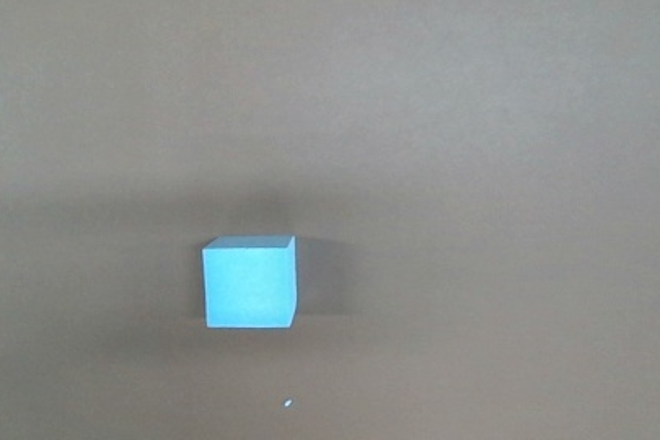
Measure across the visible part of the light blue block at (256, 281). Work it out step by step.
Actual size ~ 6.5 cm
Endpoints: (204, 281), (295, 281)
Size in pixels = 295 - 204 = 91 px
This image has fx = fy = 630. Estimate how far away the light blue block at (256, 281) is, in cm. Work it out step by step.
Depth = focal length * actual size / size in pixels = 630 * 6.5 / 91 = 45.0 cm
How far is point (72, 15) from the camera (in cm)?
46.1
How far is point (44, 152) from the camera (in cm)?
48.3
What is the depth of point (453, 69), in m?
0.479
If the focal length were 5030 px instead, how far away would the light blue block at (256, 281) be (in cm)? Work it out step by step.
Depth = focal length * actual size / size in pixels = 5030 * 6.5 / 91 = 359.3 cm
